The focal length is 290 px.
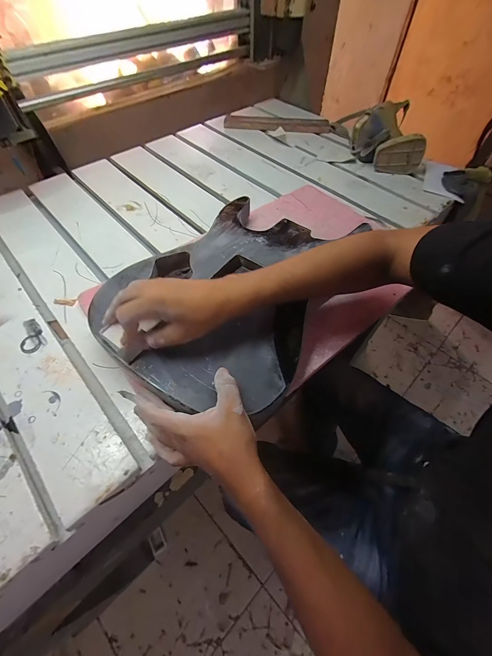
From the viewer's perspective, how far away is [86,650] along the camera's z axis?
798 millimetres

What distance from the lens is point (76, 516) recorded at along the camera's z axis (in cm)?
30.7

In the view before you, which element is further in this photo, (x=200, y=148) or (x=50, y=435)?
(x=200, y=148)

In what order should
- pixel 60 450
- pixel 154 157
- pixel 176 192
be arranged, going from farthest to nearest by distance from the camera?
1. pixel 154 157
2. pixel 176 192
3. pixel 60 450

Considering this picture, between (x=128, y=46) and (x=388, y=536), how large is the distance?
105.6 centimetres

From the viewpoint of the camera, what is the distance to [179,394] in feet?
1.089

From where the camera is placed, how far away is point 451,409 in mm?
1178

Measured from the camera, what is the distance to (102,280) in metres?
0.502

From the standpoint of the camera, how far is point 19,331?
1.434ft

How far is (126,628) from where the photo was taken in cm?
82.6

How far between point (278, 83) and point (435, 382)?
51.08 inches

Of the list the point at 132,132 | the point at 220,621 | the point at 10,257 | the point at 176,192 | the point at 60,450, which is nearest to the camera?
the point at 60,450

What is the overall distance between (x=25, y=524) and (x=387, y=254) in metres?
0.505

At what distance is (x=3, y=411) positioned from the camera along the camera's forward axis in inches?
14.59

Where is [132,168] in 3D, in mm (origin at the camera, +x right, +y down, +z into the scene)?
(-279, -393, 703)

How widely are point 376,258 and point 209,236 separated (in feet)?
0.879

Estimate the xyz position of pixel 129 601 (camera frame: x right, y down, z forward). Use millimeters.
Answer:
(-350, 818, 853)

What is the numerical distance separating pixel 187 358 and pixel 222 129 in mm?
770

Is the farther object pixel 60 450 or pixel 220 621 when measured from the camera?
pixel 220 621

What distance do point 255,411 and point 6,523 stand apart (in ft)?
0.953

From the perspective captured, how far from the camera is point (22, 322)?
0.447 metres

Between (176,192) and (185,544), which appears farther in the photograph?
(185,544)

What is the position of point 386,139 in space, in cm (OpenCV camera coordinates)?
(31.9, -42.9, 64.8)
